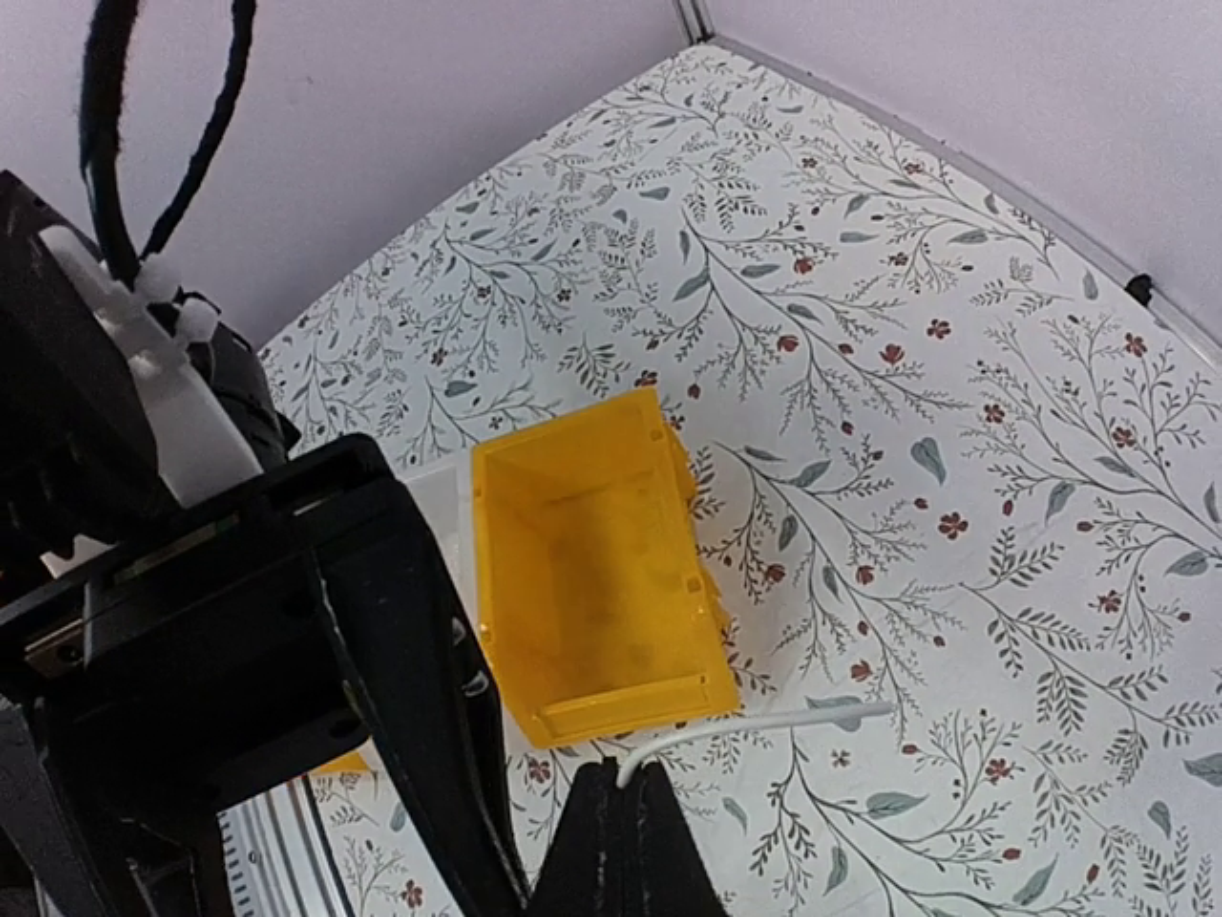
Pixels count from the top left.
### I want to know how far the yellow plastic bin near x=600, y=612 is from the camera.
39.8 centimetres.

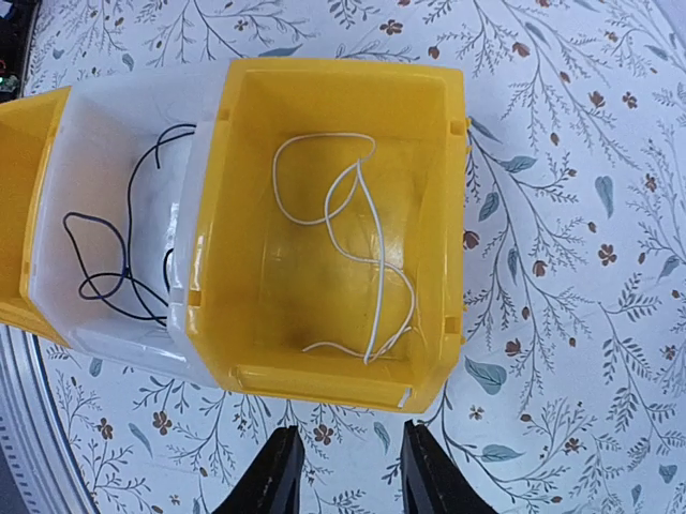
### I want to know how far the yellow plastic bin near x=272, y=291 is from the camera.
22.9 centimetres.

